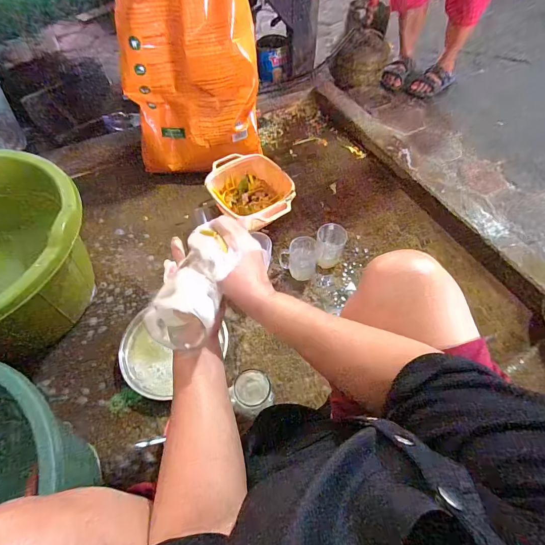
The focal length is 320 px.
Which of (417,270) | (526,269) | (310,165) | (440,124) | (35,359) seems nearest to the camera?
(417,270)

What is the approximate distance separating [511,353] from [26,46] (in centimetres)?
230.8

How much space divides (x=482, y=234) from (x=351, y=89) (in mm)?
905

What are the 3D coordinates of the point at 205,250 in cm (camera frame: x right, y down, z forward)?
(-8.1, -2.7, 38.7)

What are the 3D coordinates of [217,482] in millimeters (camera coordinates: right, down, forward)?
(-54, 208, 322)

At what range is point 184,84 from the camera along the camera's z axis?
0.959 meters

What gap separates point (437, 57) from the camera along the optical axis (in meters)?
1.443

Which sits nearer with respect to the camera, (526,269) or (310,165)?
(526,269)

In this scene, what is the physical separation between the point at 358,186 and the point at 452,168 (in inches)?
16.25

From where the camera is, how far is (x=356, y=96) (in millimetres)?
1454

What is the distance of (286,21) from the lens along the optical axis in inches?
49.08

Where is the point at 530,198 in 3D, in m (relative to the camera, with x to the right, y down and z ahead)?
(0.903, -0.261, 1.137)

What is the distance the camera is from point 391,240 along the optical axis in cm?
100.9

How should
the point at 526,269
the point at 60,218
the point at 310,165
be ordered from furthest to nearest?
the point at 310,165 > the point at 526,269 > the point at 60,218

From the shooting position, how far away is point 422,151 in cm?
132.7

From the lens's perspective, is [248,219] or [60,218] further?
[248,219]

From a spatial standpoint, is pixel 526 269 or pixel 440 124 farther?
pixel 440 124

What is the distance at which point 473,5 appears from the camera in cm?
124.1

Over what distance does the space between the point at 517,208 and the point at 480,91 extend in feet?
3.610

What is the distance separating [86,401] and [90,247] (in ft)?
1.435

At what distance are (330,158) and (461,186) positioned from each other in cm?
49.7

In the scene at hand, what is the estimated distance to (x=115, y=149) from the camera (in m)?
1.227

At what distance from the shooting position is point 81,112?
1372 millimetres
